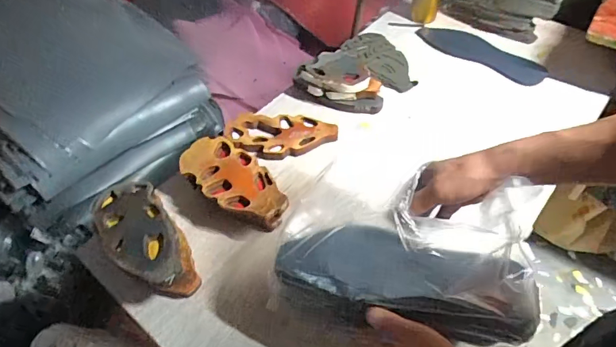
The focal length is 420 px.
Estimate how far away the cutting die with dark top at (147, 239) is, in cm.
70.0
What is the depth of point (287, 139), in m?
0.856
